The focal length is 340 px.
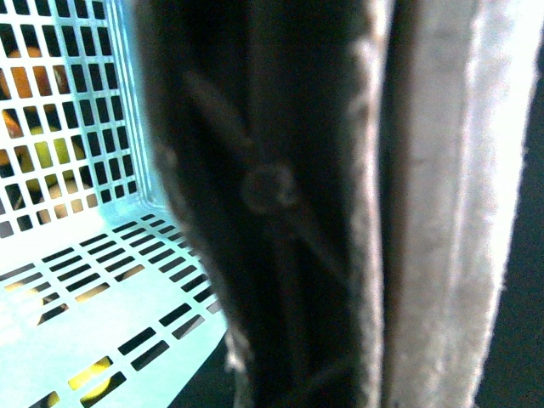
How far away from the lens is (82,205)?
297mm

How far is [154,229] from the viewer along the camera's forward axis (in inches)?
12.18

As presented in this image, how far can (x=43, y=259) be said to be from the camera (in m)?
0.280

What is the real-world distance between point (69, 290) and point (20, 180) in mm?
94

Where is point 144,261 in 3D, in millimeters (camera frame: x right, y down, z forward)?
(-102, 42, 271)

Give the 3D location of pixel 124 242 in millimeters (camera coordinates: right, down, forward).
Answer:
(-128, 29, 293)

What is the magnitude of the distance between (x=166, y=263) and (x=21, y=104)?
0.158m

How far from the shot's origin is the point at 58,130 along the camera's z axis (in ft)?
0.890

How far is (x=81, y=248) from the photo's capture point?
11.30 inches

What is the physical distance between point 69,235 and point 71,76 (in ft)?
0.436

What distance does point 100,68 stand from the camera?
0.278 meters

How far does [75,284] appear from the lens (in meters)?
0.249

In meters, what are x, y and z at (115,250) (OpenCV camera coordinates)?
(-0.132, 0.035, 0.285)

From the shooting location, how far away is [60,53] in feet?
0.842

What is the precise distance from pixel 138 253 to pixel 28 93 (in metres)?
0.145

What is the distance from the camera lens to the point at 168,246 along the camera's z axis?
28.8 cm
